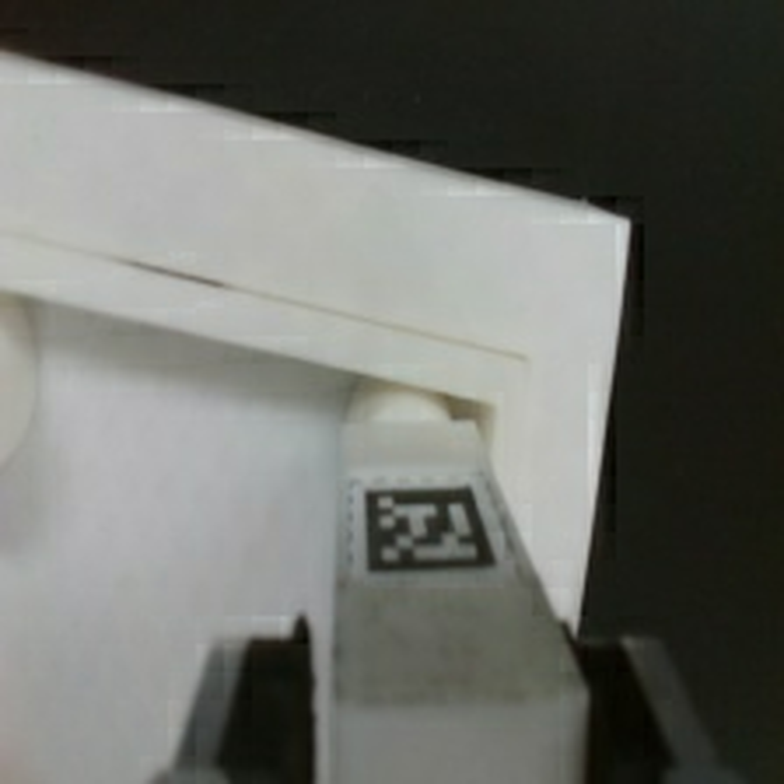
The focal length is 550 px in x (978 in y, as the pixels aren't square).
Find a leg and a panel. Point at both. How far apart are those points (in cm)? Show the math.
Leg: at (435, 579), depth ≈ 7.4 cm
Panel: at (246, 316), depth ≈ 12.3 cm
Offset in the image plane ≈ 4.5 cm
Depth offset = 12.3 − 7.4 = 4.9 cm
Total distance = √(offset in the image plane² + depth offset²) = √(4.5² + 4.9²) = 6.7 cm
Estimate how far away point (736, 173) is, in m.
0.153
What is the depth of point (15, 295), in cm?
14.3
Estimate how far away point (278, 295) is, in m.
0.123
